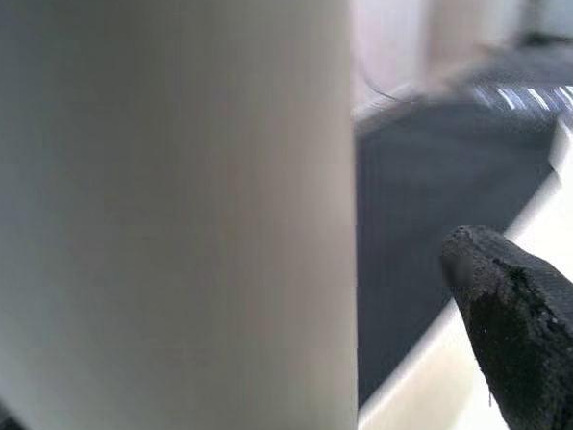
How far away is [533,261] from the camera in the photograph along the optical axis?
0.076 meters

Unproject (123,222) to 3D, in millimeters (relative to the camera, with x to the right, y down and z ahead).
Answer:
(-17, 1, 40)

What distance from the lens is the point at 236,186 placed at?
0.042m

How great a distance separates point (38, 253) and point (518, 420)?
0.079 meters

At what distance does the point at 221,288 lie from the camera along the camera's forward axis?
0.147 ft

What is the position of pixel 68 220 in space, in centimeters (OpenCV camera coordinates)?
(-2.2, 0.1, 4.1)

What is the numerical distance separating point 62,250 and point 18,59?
19 mm

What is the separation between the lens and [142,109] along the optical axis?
3.7 centimetres

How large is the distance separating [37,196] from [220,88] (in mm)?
22

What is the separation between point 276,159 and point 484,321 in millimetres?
61

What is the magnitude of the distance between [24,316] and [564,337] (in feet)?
0.249

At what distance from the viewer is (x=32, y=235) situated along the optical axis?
42mm

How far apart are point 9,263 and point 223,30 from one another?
0.035 m

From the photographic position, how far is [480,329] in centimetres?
8.0

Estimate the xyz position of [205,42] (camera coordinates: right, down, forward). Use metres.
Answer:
(-0.008, -0.016, 0.037)

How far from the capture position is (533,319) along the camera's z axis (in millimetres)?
67

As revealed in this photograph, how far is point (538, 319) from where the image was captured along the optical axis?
0.066 m

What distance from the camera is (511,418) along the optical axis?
0.231 feet
